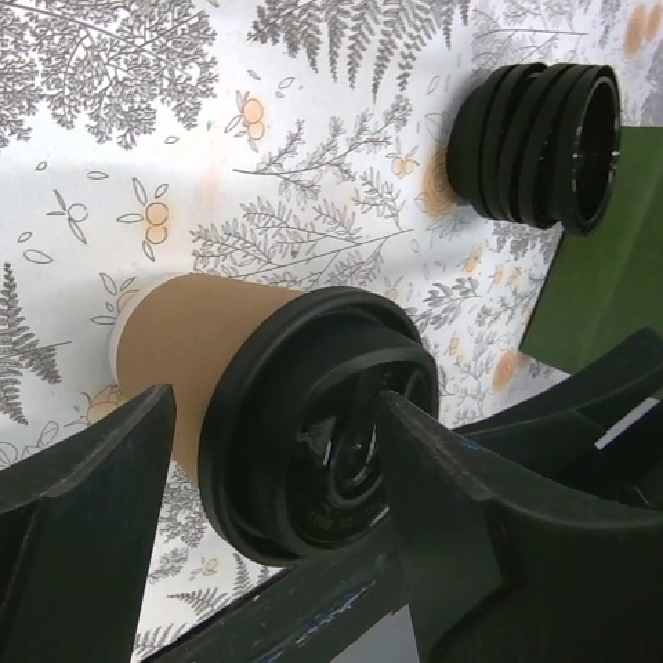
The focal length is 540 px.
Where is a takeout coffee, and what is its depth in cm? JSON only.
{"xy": [278, 372], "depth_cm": 14.1}
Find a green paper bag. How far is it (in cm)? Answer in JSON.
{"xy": [655, 265], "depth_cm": 42.2}
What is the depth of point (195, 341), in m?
0.163
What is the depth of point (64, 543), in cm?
7.6
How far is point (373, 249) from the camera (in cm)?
30.7
